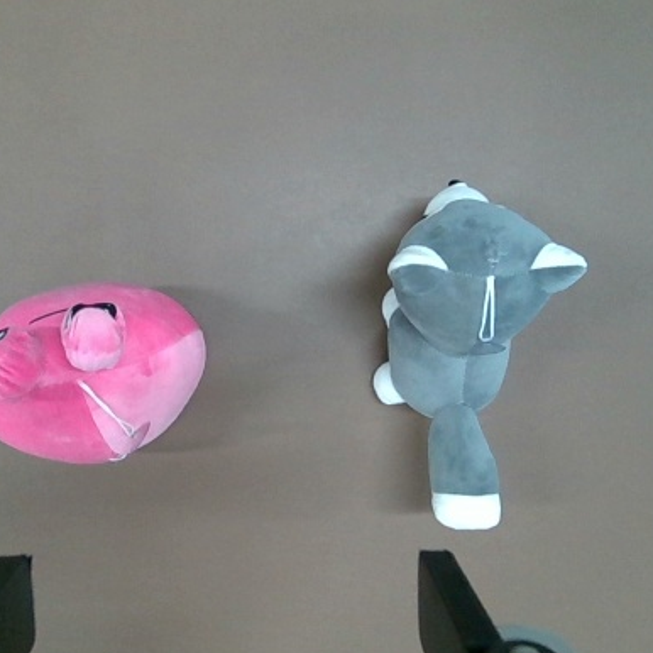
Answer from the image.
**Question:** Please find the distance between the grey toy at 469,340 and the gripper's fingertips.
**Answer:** approximately 0.353 m

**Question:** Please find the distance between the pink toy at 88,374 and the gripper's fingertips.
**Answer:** approximately 0.317 m

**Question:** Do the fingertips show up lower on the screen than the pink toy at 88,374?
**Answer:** yes

